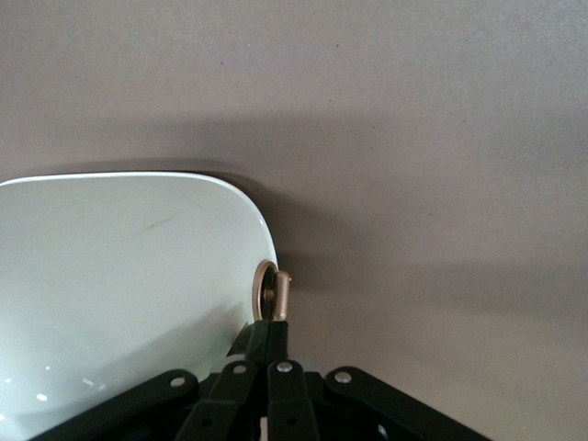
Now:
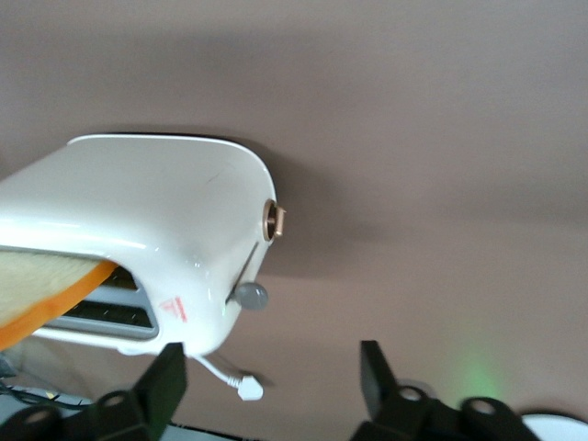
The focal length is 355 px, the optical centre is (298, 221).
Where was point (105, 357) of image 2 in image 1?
out of view
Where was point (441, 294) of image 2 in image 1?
[524, 429]
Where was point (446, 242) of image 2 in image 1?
[529, 345]
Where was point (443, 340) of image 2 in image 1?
out of view
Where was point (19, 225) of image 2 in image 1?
out of view
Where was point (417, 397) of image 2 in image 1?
on the gripper
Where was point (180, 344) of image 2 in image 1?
on the gripper
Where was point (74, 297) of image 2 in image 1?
out of view
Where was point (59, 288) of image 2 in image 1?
out of view
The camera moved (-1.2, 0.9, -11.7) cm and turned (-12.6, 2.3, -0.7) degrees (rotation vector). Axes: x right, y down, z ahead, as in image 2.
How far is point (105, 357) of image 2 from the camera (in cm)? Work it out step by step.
In image 1: out of view, so can't triangulate
Depth by eye ≈ 63.1 cm
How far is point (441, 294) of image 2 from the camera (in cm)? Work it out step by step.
In image 1: (524, 429)
Lens distortion: small
Without the rotation = (524, 429) rotated by (12.6, -2.3, 0.7) degrees = (483, 334)
Parallax in x = 483 − 441 = 42 px
Pixels from centre = 483 − 298 = 185 px
Depth = (focal length × move right − pixels from centre × move ahead) / parallax = (355 × (-1.2) − 185 × (-11.7)) / 42 = (-426 − (-2164.5)) / 42 = 1738.5 / 42 = 41.4 cm
